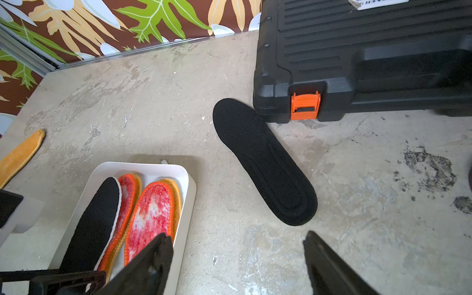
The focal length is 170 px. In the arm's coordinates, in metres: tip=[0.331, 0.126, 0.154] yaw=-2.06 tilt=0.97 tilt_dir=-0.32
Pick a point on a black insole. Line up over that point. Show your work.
Black insole: at (284, 186)
Where the gripper would land: (261, 241)
Offset right in the image ≈ 0.037 m
Offset up in the image ≈ 0.064 m
Image right, in the arm's axes = (cos(yaw), sin(yaw)) = (cos(-2.06), sin(-2.06)) = (-0.470, -0.883)
Image up, in the arm's axes = (-sin(yaw), cos(yaw)) = (0.883, -0.470)
Move = offset right · image right + offset up · image up = 0.037 · (-0.470, -0.883) + 0.064 · (0.883, -0.470) = (0.039, -0.063) m
Target = tip + move = (0.331, 0.126) + (0.039, -0.063) = (0.370, 0.063) m
Distance to move = √(0.039² + (-0.063)²) = 0.074 m
Lined up before moving (within 0.02 m)? 0.074 ≥ 0.02, so no
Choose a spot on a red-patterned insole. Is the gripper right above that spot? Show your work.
Red-patterned insole: at (150, 224)
Where the gripper would land: (261, 241)
Offset right in the image ≈ -0.159 m
Offset up in the image ≈ 0.018 m
Image right, in the arm's axes = (cos(yaw), sin(yaw)) = (cos(-2.06), sin(-2.06)) = (-0.470, -0.883)
Image up, in the arm's axes = (-sin(yaw), cos(yaw)) = (0.883, -0.470)
Move = offset right · image right + offset up · image up = -0.159 · (-0.470, -0.883) + 0.018 · (0.883, -0.470) = (0.091, 0.132) m
Target = tip + move = (0.331, 0.126) + (0.091, 0.132) = (0.422, 0.258) m
Distance to move = √(0.091² + 0.132²) = 0.160 m
Lined up (within 0.02 m)? 0.160 ≥ 0.02, so no
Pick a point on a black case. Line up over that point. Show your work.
Black case: at (387, 57)
Where the gripper would land: (261, 241)
Offset right in the image ≈ 0.173 m
Offset up in the image ≈ 0.186 m
Image right, in the arm's axes = (cos(yaw), sin(yaw)) = (cos(-2.06), sin(-2.06)) = (-0.470, -0.883)
Image up, in the arm's axes = (-sin(yaw), cos(yaw)) = (0.883, -0.470)
Move = offset right · image right + offset up · image up = 0.173 · (-0.470, -0.883) + 0.186 · (0.883, -0.470) = (0.083, -0.240) m
Target = tip + move = (0.331, 0.126) + (0.083, -0.240) = (0.414, -0.114) m
Distance to move = √(0.083² + (-0.240)²) = 0.254 m
Lined up before moving (within 0.02 m)? 0.254 ≥ 0.02, so no
